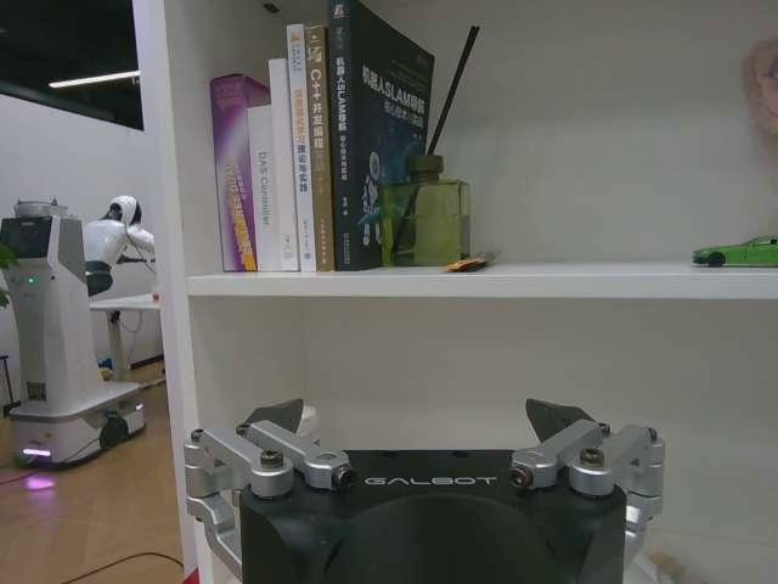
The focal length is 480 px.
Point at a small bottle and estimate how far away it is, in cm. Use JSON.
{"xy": [426, 212], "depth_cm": 50.4}
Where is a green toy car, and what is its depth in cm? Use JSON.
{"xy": [760, 250], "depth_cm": 37.1}
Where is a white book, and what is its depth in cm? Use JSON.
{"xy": [296, 31], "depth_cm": 45.7}
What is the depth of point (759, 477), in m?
0.559
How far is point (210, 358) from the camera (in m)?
0.506
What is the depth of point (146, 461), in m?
2.491
